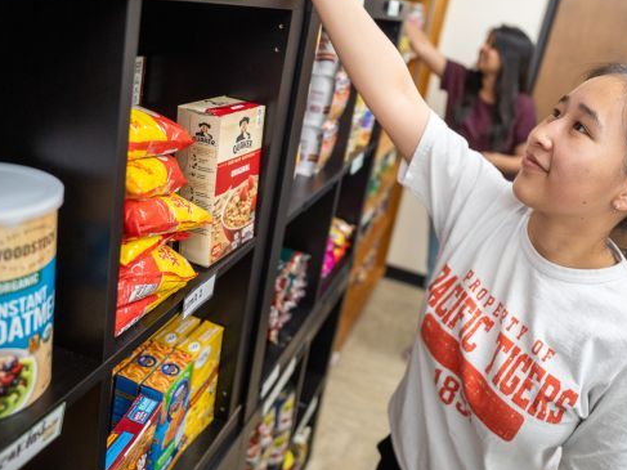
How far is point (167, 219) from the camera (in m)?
0.770
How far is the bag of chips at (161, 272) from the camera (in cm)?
77.3
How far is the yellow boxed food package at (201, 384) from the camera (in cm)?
112.0
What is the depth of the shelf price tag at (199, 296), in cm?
89.1
